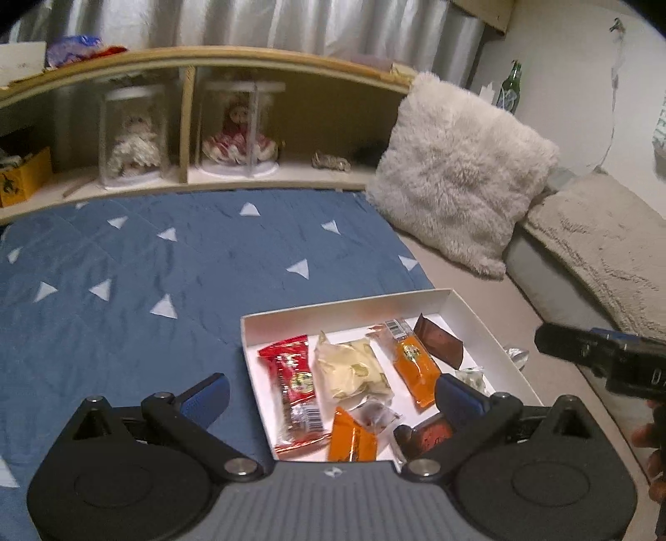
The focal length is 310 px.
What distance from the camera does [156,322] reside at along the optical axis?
1.120 feet

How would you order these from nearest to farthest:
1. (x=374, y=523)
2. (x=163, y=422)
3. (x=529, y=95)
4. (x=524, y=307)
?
(x=374, y=523)
(x=163, y=422)
(x=524, y=307)
(x=529, y=95)

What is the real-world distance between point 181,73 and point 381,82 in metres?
0.415

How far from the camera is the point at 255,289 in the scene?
42.4 centimetres

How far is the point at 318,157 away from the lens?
0.716 metres

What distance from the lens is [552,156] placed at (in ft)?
1.605

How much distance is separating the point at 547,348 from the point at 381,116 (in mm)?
936

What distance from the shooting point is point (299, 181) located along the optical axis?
0.655 metres

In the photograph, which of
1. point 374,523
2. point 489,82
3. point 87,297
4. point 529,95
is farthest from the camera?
point 489,82

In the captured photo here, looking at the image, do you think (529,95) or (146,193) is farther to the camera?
(529,95)

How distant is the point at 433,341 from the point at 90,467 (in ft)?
1.375

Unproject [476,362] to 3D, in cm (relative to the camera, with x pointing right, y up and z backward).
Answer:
(21.3, -8.5, -41.8)

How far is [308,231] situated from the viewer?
0.542 meters

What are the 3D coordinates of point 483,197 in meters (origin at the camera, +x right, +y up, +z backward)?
(0.301, 0.214, -0.542)

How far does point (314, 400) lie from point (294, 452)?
0.188 feet

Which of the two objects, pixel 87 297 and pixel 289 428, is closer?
pixel 289 428

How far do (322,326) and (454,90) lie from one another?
565 millimetres

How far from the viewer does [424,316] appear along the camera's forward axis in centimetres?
46.9

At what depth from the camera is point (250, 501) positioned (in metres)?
0.050

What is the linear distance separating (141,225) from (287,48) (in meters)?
0.652

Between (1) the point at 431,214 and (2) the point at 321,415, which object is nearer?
(2) the point at 321,415

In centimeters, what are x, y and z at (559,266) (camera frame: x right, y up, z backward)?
(48.7, 8.3, -53.4)

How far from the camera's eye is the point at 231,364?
1.115ft
